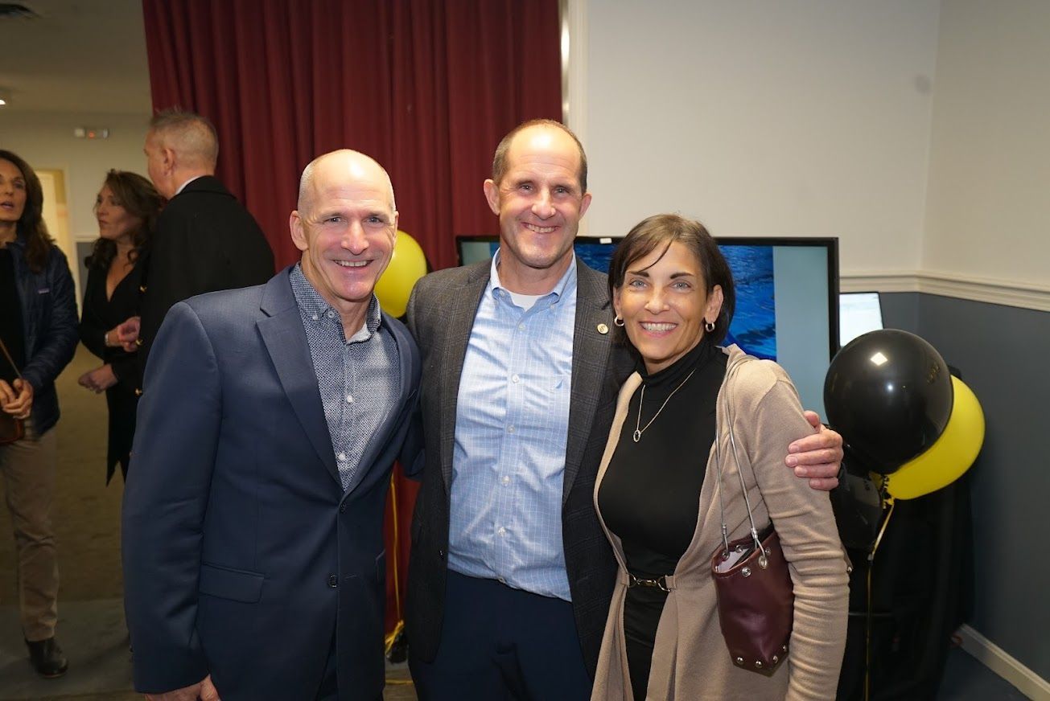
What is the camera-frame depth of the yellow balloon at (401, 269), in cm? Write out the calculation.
Opposite edges: (416, 241), (387, 314)
Physical span parallel to the image plane ≈ 26.9 cm
Span in pixels = sqrt((416 - 387)^2 + (314 - 241)^2) = 79 px
Focal length ≈ 750 px
Distance = focal length * physical span / span in pixels = 750 * 26.9 / 79 = 255.4 cm
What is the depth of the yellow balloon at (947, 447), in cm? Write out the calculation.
Opposite edges: (970, 387), (895, 499)
Physical span parallel to the image plane ≈ 37.8 cm
Span in pixels = sqrt((970 - 895)^2 + (499 - 387)^2) = 135 px
Distance = focal length * physical span / span in pixels = 750 * 37.8 / 135 = 210.0 cm
